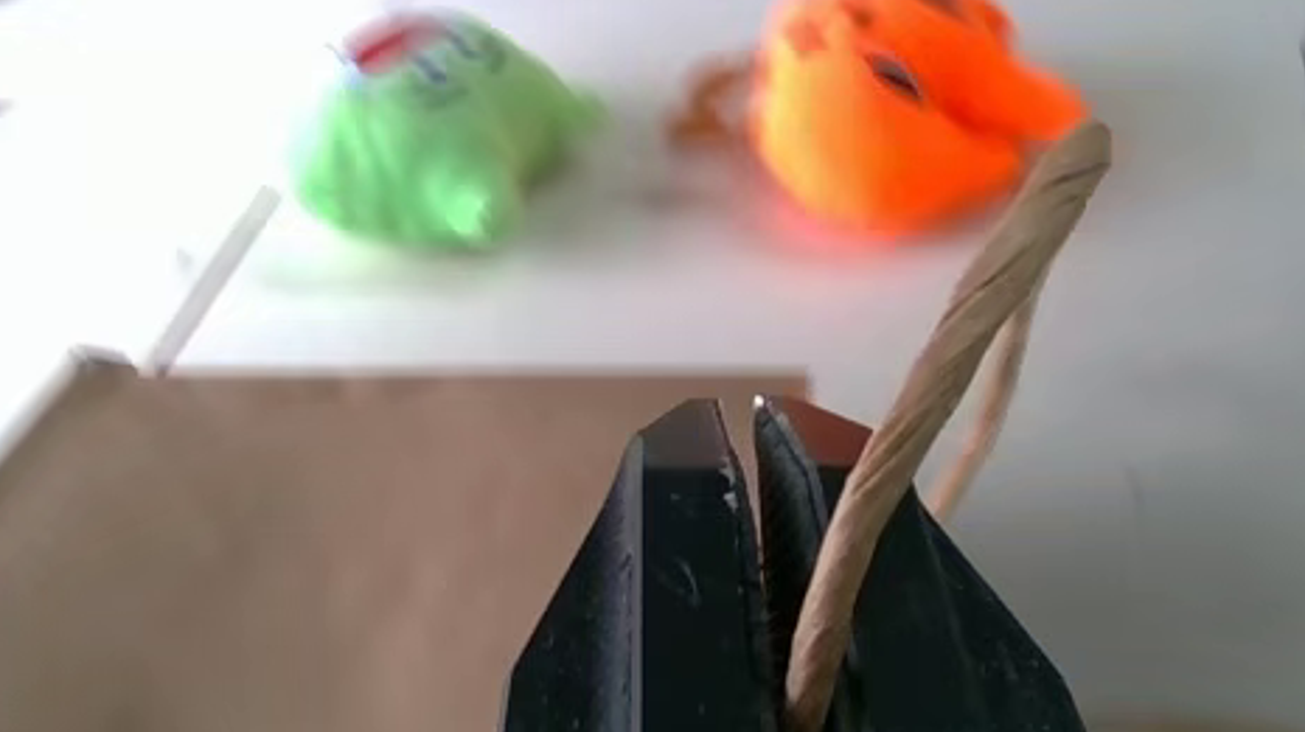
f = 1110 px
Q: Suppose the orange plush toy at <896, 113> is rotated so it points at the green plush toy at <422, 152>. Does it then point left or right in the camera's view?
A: left
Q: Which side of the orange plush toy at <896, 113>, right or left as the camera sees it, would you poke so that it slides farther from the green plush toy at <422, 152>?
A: left
